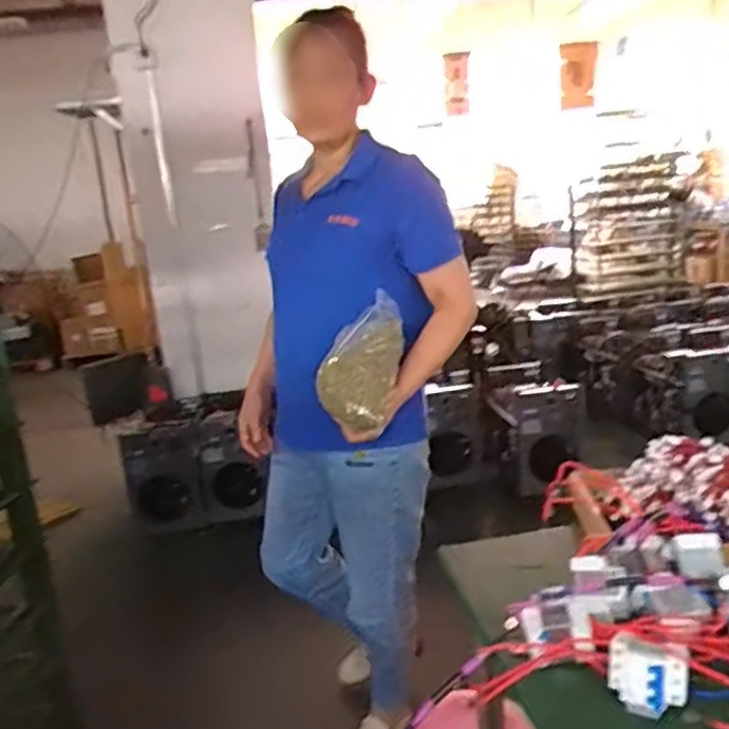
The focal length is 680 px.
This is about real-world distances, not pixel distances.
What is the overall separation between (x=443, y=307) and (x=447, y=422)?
1608 millimetres

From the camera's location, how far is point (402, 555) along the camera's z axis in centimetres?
141.8

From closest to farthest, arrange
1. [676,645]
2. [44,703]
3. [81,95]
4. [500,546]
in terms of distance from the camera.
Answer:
[676,645] → [500,546] → [44,703] → [81,95]

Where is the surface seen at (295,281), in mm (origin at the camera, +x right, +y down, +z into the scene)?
(-136, -163, 1340)

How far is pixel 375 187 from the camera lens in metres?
1.218

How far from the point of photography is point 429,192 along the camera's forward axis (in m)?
1.155

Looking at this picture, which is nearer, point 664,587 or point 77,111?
point 664,587

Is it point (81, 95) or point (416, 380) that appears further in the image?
point (81, 95)

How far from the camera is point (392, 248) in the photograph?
1254mm

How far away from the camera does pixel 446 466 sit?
2887mm

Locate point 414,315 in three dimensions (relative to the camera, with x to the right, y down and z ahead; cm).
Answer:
(9.7, -9.5, 132.0)

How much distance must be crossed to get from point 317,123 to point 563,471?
731 mm

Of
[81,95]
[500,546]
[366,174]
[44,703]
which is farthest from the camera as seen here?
[81,95]

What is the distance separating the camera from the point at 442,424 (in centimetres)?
281.9

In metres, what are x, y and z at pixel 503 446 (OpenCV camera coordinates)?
(0.564, 0.333, 2.773)

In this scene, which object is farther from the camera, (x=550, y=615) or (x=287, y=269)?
(x=287, y=269)

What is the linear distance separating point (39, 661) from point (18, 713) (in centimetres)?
10.1

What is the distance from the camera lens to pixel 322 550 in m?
1.527

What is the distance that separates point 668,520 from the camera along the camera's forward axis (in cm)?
95.9

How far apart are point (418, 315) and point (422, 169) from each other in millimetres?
284

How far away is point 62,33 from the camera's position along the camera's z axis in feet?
6.836

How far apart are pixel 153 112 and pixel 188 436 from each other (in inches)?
50.66

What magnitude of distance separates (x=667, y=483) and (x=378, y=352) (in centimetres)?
51.9
